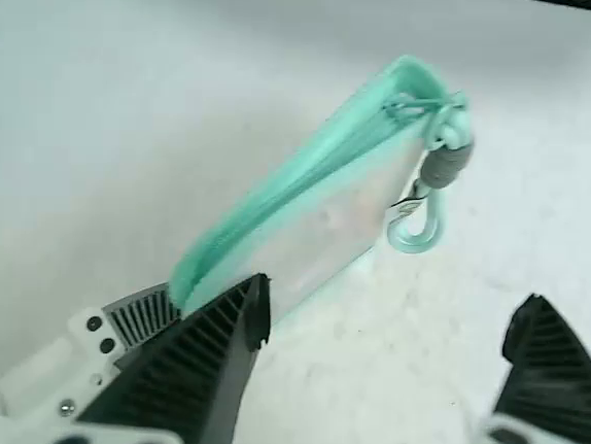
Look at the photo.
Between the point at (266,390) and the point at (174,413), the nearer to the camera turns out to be the point at (174,413).
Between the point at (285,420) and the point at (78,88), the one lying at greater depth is the point at (78,88).
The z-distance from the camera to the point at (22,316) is 39 cm.
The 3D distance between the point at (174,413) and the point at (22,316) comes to 37 cm.
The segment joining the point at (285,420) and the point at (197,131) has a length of 26 cm.
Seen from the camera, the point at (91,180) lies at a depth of 43 cm.
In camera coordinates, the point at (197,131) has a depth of 43 cm.
